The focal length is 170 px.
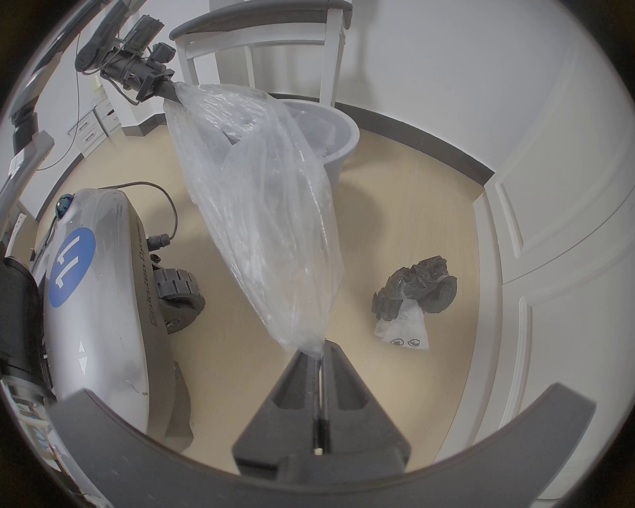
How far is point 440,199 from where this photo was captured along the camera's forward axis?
1.636 ft

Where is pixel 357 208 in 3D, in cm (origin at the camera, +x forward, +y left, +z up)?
(44.3, -10.6, 12.4)

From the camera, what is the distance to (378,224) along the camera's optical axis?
1.393 feet

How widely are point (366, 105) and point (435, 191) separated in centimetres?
46.8

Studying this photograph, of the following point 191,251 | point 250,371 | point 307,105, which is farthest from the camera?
point 191,251

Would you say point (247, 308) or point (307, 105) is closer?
point (307, 105)

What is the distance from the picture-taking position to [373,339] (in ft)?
0.995

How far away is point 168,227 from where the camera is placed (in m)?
0.382

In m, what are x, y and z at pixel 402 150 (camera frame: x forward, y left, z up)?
(0.615, -0.357, 0.441)

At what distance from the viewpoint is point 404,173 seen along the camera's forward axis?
1.766 feet

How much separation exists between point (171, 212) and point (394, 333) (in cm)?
64.0

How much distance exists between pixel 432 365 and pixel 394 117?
34.22 inches

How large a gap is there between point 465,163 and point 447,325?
28.22 inches

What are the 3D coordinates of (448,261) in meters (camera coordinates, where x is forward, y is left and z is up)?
(0.392, -0.350, -0.017)

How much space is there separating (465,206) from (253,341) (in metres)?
0.778

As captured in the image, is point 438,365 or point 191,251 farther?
point 191,251

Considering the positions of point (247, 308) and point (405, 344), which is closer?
point (405, 344)

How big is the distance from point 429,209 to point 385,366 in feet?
1.502

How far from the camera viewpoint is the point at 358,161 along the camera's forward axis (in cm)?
54.1

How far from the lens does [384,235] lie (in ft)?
1.346

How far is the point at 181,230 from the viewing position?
377 mm

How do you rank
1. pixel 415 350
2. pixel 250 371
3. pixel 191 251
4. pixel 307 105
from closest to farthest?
pixel 307 105
pixel 250 371
pixel 415 350
pixel 191 251

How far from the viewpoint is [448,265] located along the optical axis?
0.387m
